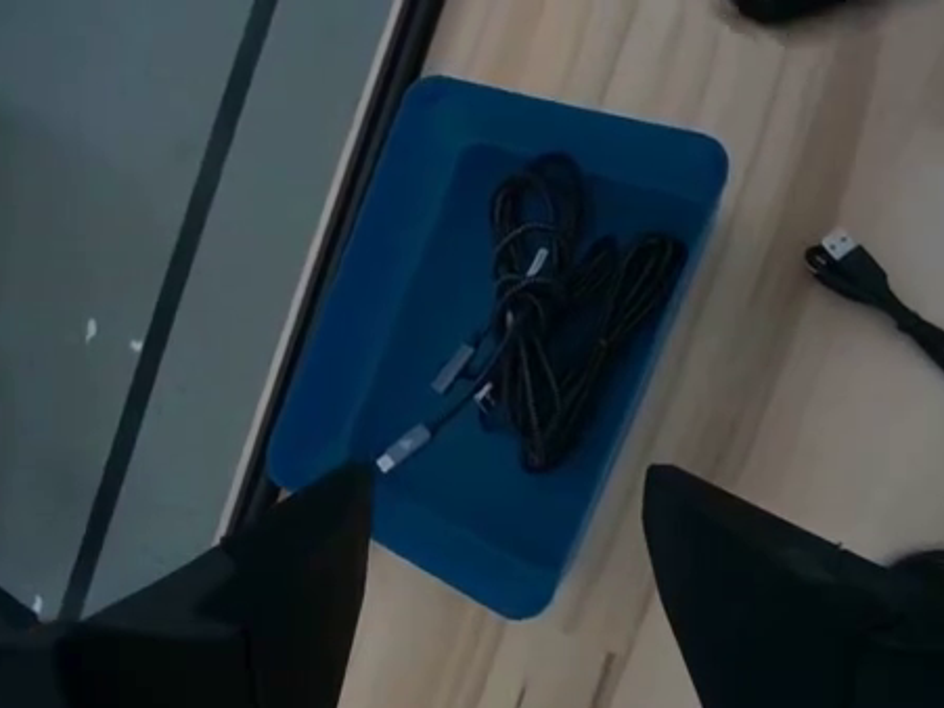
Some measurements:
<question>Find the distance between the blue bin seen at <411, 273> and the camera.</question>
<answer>450 mm</answer>
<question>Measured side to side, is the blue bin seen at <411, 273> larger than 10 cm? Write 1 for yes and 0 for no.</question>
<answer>1</answer>
